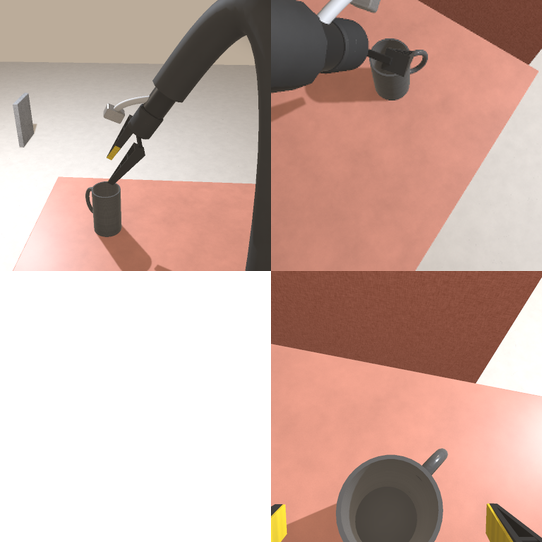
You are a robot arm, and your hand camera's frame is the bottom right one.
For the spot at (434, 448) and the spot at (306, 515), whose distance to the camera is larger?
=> the spot at (434, 448)
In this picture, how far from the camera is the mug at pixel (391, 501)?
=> approx. 27.4 cm
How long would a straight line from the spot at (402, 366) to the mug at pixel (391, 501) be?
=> approx. 70.3 cm
